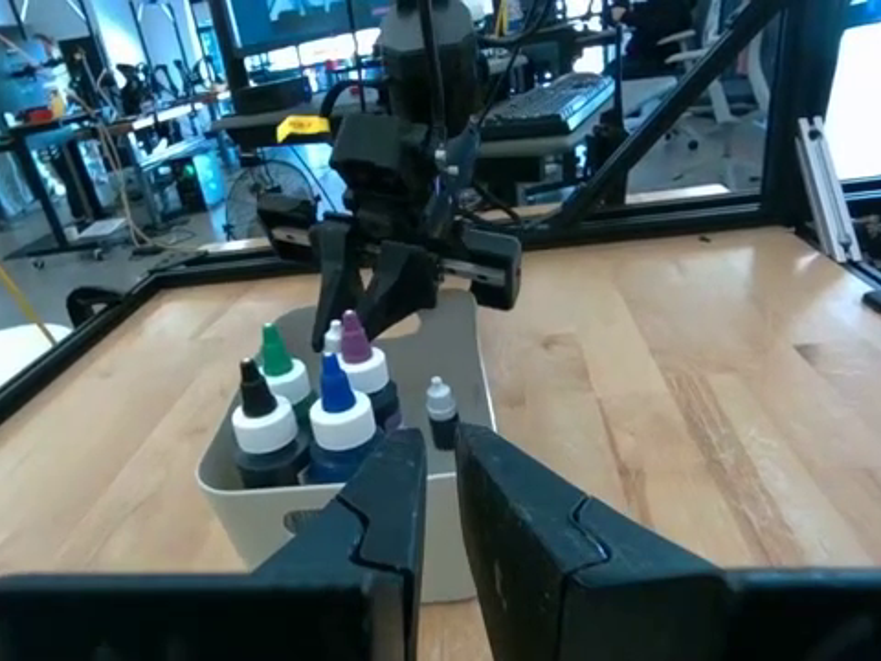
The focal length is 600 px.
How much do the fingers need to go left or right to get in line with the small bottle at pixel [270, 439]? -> left 0.059 meters
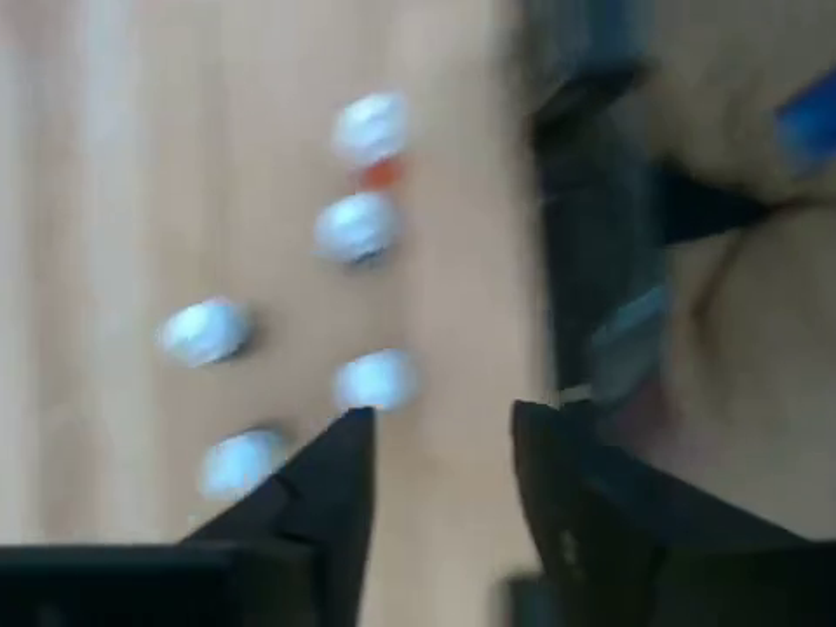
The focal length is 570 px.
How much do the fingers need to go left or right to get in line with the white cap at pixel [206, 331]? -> left 0.066 meters
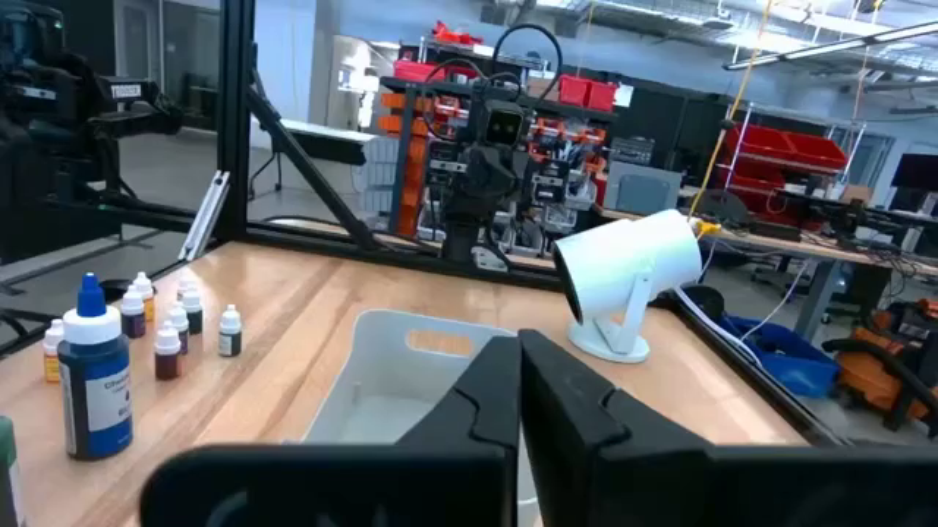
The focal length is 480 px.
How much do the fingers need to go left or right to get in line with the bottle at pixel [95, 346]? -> left 0.235 meters
